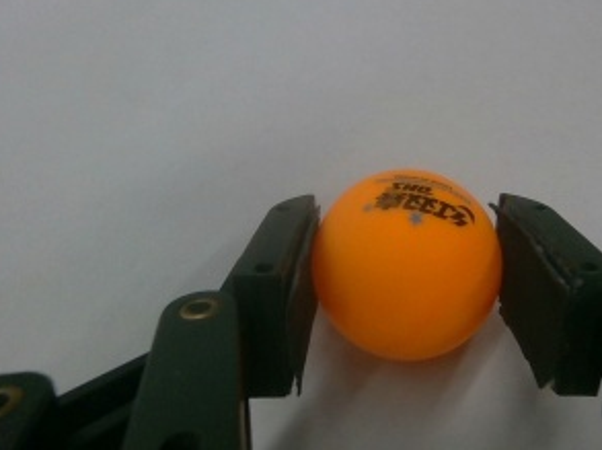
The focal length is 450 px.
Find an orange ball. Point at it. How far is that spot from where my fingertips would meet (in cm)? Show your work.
Where the fingertips would meet: pixel (402, 233), depth ≈ 11.4 cm
Orange ball: pixel (407, 259), depth ≈ 7.3 cm
Ahead = object depth − fingertip depth = 7.3 − 11.4 = -4.1 cm
Right of the fingertips ≈ -0.2 cm
Down from the fingertips ≈ 0.2 cm
Straight-line distance = √(ahead² + right² + down²) = √((-4.1)² + (-0.2)² + 0.2²) = 4.1 cm
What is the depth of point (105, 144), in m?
0.144
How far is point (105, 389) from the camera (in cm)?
6.1
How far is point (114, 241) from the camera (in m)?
0.124
